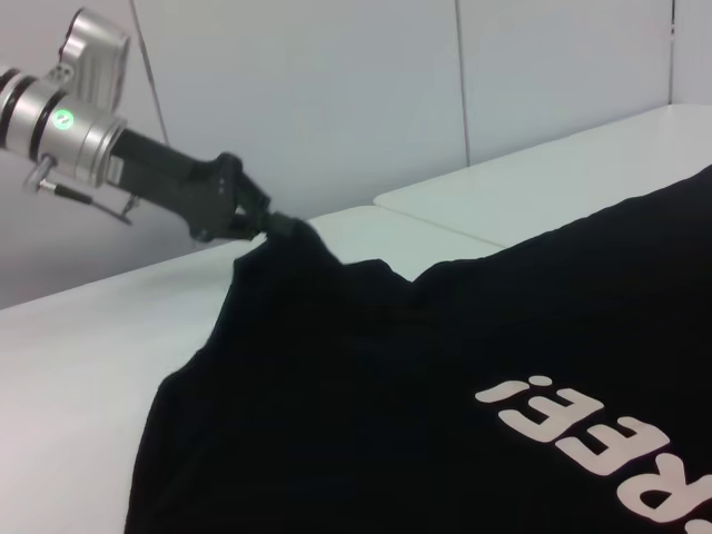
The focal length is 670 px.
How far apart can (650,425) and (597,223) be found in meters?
0.331

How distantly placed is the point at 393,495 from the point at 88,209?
57.3cm

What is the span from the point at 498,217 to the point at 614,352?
0.308 meters

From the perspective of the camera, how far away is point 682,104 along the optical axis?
110.5 cm

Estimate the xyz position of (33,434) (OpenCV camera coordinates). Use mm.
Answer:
(-220, 111, 457)

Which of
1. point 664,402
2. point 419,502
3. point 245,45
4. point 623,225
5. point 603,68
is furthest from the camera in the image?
point 603,68

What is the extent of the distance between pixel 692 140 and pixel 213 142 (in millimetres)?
625

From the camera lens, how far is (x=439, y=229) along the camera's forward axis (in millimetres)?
723

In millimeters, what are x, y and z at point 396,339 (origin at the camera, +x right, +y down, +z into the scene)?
(25, 52, 494)

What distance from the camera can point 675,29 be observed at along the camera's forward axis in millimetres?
1062

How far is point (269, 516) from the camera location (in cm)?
34.1

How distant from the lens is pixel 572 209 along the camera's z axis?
719 millimetres

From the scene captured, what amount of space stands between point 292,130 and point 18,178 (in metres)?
0.314

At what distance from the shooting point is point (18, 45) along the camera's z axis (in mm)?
705

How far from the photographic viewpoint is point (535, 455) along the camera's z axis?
1.167ft

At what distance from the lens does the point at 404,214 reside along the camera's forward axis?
31.22 inches

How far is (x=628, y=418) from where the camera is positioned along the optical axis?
0.376 m

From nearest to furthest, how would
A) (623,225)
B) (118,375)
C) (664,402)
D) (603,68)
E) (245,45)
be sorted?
(664,402), (118,375), (623,225), (245,45), (603,68)

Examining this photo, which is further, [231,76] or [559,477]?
[231,76]

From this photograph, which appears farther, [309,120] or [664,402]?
[309,120]

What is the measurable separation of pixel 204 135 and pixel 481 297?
42.9 cm

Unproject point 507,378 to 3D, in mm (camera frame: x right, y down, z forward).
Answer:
(92, 70, 429)

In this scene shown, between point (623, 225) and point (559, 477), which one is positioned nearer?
point (559, 477)
